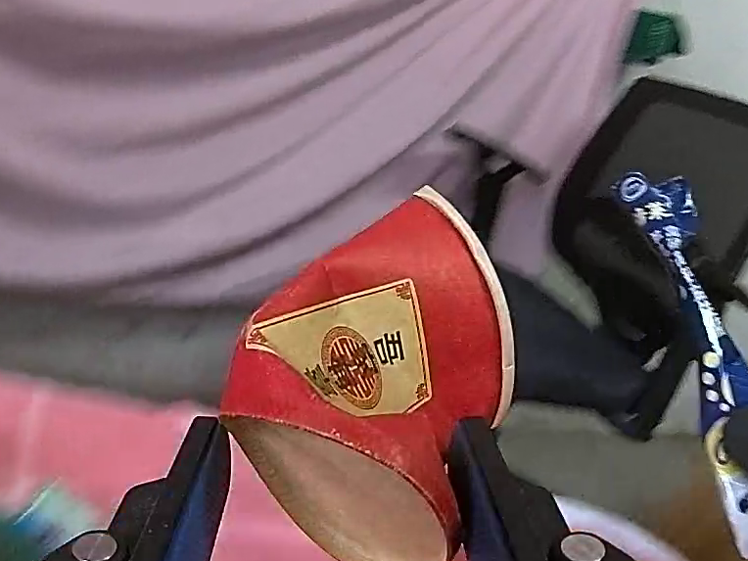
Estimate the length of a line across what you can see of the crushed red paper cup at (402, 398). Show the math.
Physical size ≈ 6.1 cm
Opposite edges: (272, 492), (509, 323)
Size in the image = √((509 - 272)² + (492 - 323)²) = 291 px
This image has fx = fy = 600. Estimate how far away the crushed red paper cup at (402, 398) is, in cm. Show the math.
Depth = focal length · physical size / size in the image = 600 · 6.1 / 291 = 12.6 cm
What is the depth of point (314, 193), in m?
1.062
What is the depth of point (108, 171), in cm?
93.8
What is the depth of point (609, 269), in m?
1.029
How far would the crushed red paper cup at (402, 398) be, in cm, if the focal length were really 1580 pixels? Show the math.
Depth = focal length · physical size / size in the image = 1580 · 6.1 / 291 = 33.1 cm
